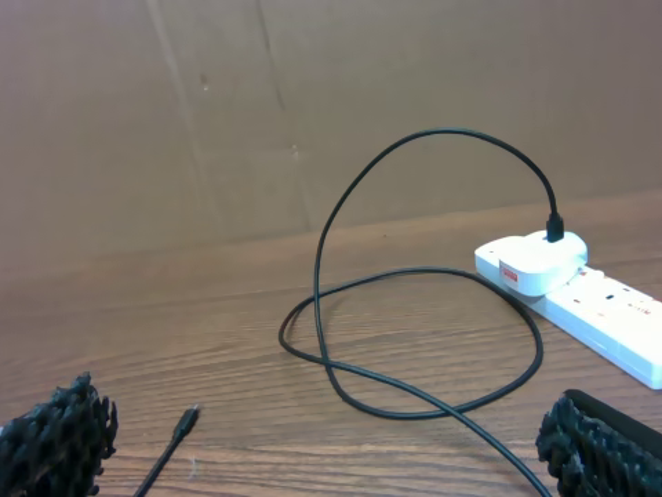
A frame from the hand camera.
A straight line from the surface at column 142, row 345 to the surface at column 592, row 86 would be 59.3 cm long.
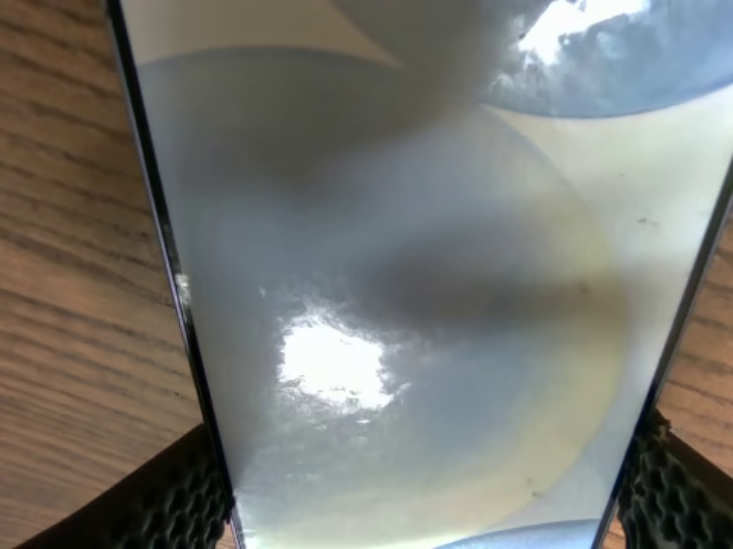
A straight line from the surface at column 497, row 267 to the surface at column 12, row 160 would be 7.6 cm long.
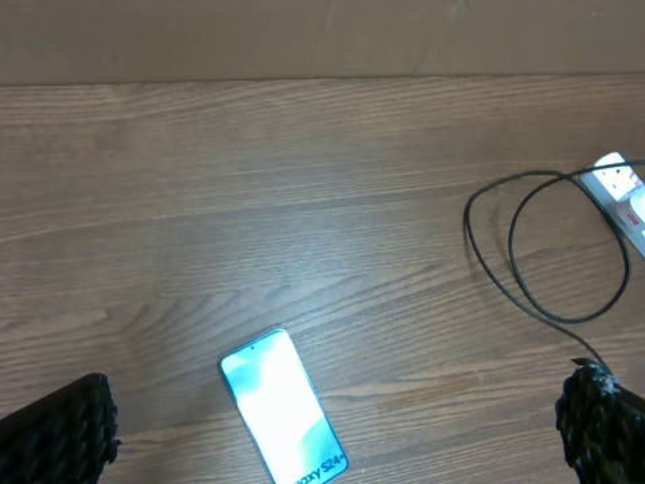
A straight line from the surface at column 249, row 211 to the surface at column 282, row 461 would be 26.4 cm long.
